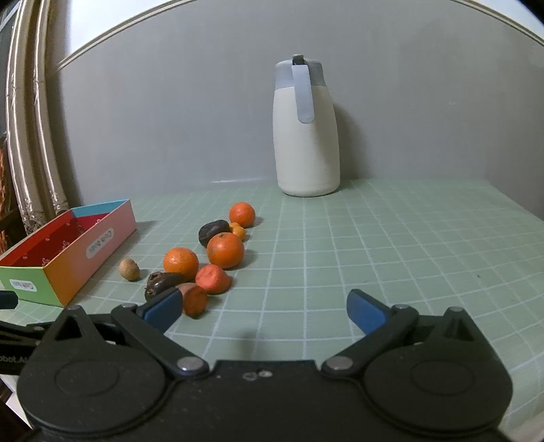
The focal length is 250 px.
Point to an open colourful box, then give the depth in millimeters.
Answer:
(99, 243), 321 millimeters

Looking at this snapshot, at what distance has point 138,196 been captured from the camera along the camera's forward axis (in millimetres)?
689

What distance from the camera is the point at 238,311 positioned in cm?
22.2

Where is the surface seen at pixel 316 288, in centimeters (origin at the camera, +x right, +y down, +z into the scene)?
(4.9, 5.6, 24.0)

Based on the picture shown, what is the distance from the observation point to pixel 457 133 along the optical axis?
477 millimetres

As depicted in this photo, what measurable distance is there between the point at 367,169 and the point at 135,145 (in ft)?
2.089

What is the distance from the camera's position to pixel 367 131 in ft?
1.738

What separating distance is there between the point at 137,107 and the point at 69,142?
35.1 cm

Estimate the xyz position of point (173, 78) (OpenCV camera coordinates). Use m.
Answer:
(-0.241, -0.399, 0.543)

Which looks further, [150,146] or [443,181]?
[150,146]

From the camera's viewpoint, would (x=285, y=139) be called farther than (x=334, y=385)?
Yes

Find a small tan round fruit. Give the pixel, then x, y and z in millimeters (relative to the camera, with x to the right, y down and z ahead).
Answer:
(128, 269), at (-166, 47, 273)

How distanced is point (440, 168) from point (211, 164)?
60.0cm

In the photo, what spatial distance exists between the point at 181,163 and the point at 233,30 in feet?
1.252

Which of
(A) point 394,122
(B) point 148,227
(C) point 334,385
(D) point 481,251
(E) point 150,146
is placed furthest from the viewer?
(E) point 150,146

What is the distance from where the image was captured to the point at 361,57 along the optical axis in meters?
0.457

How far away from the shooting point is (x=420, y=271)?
0.234 metres

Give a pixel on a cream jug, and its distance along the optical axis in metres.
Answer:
(306, 129), 0.425 metres

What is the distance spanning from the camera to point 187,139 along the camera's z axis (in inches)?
23.94

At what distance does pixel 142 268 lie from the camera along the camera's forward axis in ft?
1.013
